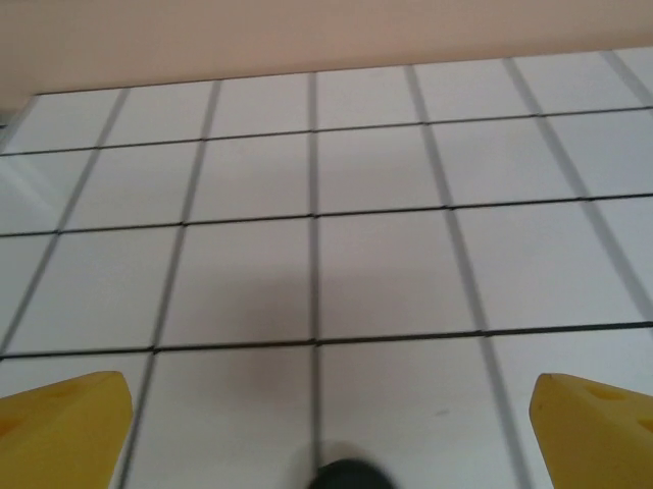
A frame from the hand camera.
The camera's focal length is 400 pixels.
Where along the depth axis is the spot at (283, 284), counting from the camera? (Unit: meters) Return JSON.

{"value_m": 0.268}

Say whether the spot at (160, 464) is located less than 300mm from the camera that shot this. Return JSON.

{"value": true}

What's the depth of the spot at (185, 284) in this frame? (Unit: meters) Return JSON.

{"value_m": 0.274}

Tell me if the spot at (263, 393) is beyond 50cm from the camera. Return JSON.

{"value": false}

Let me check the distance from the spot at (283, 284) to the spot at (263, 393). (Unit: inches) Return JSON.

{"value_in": 2.8}

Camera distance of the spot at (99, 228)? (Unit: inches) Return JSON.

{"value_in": 12.3}

